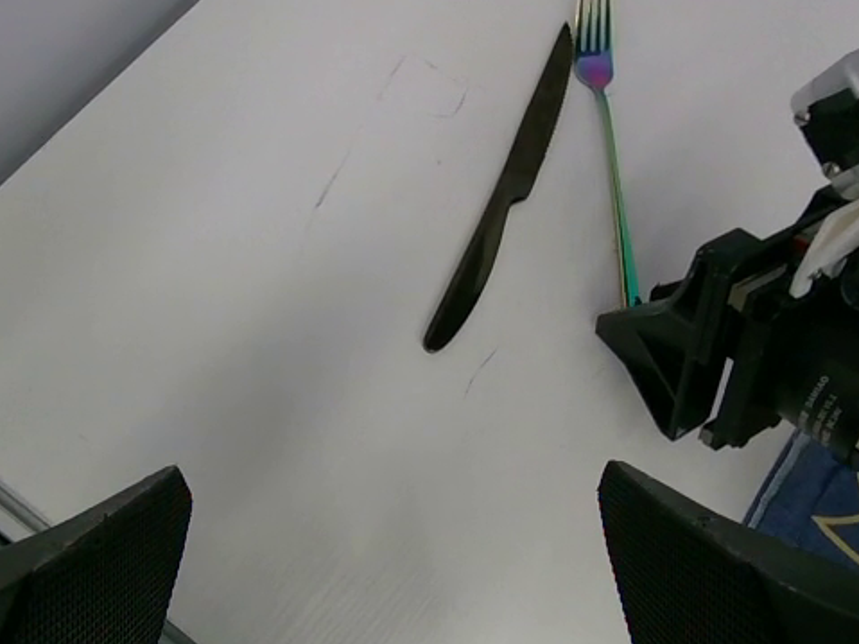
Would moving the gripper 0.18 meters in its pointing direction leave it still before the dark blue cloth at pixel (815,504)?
no
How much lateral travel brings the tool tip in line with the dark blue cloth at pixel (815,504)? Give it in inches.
8.7 inches right
